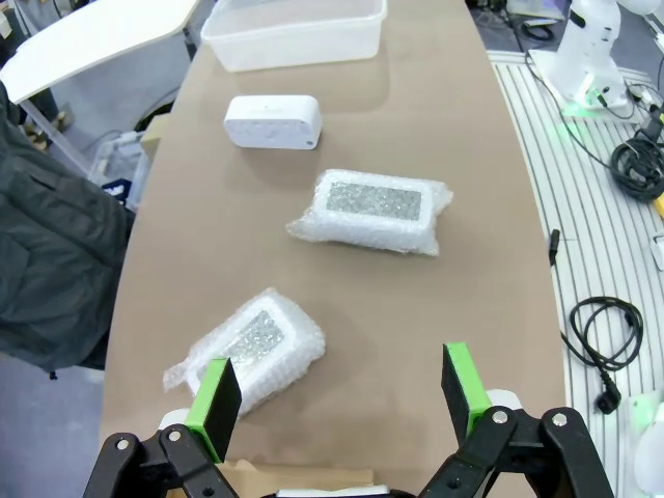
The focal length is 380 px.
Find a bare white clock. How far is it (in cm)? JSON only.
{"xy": [272, 121], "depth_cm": 49.5}
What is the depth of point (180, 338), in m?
0.451
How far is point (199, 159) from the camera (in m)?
0.569
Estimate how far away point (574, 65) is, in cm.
63.0
